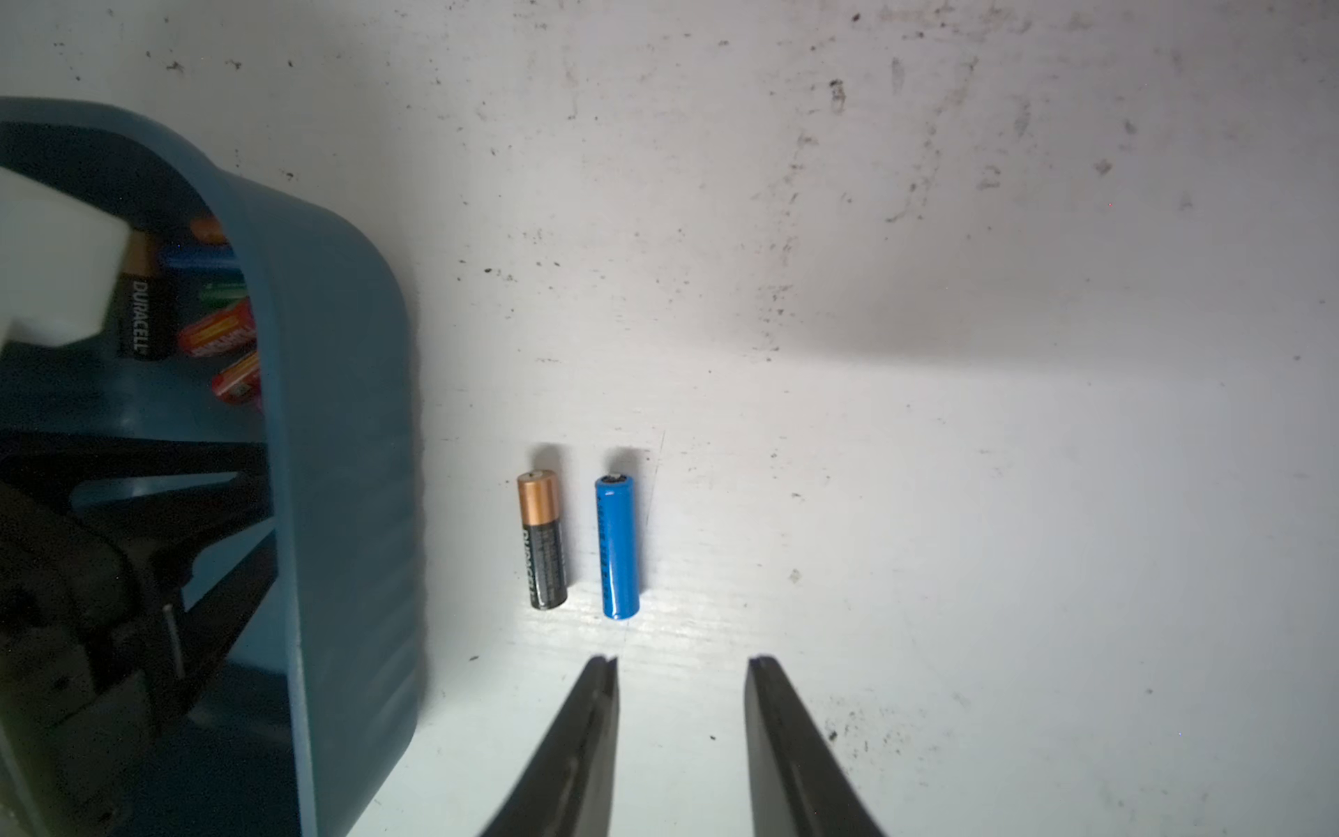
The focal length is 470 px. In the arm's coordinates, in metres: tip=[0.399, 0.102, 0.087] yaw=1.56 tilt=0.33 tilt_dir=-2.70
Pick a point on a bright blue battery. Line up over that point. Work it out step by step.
Bright blue battery: at (616, 515)
Going straight down, the gripper lands at: (704, 527)
Error right in the picture ~ -0.029 m
Error up in the picture ~ 0.007 m
Picture right, in the arm's axes = (cos(yaw), sin(yaw)) = (cos(1.56), sin(1.56)) = (0.011, 1.000)
Picture up, in the arm's axes = (-sin(yaw), cos(yaw)) = (-1.000, 0.011)
Move = error right * picture right + error up * picture up = -0.029 * (0.011, 1.000) + 0.007 * (-1.000, 0.011) = (-0.007, -0.029) m
New position = tip + move = (0.399, 0.102) + (-0.007, -0.029) = (0.392, 0.073) m
Length of the move = sqrt((-0.007)**2 + (-0.029)**2) = 0.030 m
Lined up already (within 0.02 m)? 0.030 >= 0.02, so no
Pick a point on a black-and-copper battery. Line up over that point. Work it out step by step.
Black-and-copper battery: at (537, 483)
Going straight down, the gripper lands at: (704, 527)
Error right in the picture ~ -0.058 m
Error up in the picture ~ 0.016 m
Picture right, in the arm's axes = (cos(yaw), sin(yaw)) = (cos(1.56), sin(1.56)) = (0.011, 1.000)
Picture up, in the arm's axes = (-sin(yaw), cos(yaw)) = (-1.000, 0.011)
Move = error right * picture right + error up * picture up = -0.058 * (0.011, 1.000) + 0.016 * (-1.000, 0.011) = (-0.017, -0.058) m
New position = tip + move = (0.399, 0.102) + (-0.017, -0.058) = (0.382, 0.044) m
Length of the move = sqrt((-0.017)**2 + (-0.058)**2) = 0.060 m
Lined up already (within 0.02 m)? 0.060 >= 0.02, so no
